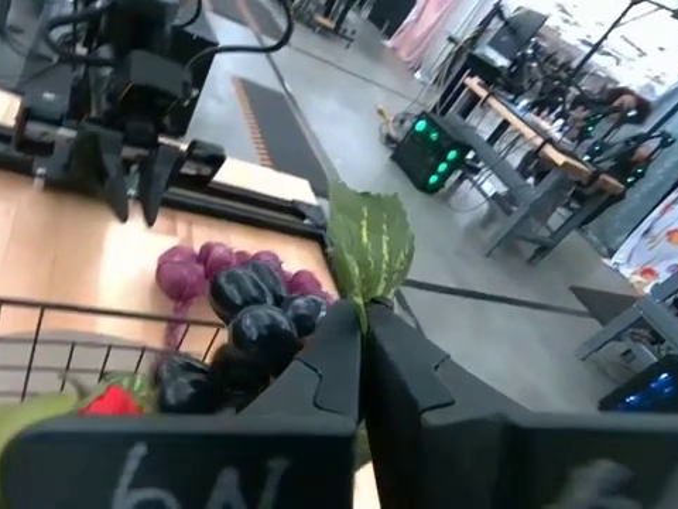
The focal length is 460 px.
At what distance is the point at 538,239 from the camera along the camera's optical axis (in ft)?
12.182

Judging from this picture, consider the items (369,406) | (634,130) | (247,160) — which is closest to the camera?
(369,406)

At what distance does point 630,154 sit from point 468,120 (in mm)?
1332

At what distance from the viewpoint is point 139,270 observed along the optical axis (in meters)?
0.513

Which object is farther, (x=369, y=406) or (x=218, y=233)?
(x=218, y=233)

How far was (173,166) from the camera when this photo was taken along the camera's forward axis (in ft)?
1.336

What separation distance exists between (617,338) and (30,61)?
3.379 metres

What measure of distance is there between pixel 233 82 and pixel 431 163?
1.687m

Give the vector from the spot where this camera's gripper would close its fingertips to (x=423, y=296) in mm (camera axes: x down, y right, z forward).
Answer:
(199, 429, 2302)

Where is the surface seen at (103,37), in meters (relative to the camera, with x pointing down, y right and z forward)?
(-0.208, -0.226, 0.417)

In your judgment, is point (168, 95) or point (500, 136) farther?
point (500, 136)

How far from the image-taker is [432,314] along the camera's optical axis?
232.8 cm

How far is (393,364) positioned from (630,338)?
3.334m

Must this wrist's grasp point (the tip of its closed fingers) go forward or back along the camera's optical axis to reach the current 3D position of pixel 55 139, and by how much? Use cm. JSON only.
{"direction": "forward", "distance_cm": 26.4}

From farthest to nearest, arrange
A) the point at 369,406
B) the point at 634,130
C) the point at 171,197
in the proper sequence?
the point at 634,130, the point at 171,197, the point at 369,406

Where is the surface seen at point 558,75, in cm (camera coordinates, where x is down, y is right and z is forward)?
(-151.9, 185.5, 398.7)

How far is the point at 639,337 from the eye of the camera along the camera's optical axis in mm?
2860

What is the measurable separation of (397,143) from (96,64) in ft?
12.590

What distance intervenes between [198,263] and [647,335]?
3.096m

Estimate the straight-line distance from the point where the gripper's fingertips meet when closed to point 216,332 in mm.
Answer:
419

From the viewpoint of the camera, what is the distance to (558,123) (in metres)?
3.829

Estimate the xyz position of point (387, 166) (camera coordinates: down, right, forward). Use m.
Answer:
(-0.689, 0.371, 3.595)

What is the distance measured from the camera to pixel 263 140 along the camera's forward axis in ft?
8.662

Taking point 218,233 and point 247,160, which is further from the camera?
point 247,160

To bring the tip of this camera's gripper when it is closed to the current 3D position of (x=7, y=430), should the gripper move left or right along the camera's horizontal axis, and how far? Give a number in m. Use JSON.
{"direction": "left", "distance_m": 0.216}

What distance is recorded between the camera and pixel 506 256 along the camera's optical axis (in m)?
3.486

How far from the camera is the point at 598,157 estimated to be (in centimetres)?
342.3
